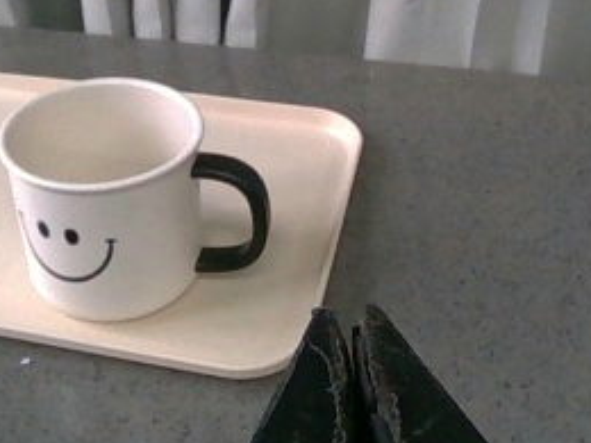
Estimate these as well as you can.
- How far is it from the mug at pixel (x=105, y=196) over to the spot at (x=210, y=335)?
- 93mm
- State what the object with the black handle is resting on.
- It is resting on a light cream-coloured tray.
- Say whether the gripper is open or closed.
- Closed, or very nearly so.
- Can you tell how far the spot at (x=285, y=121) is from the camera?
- 580mm
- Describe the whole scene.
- A white mug with a smiley face and a black handle sits on a pale tray with rounded corners, on a speckled grey surface. Dark, pointed gripper fingers reach in from the bottom of the view. Pale, curtain-like folds of fabric hang in the background.
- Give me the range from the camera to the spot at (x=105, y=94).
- 443mm
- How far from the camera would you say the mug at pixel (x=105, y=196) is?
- 377mm
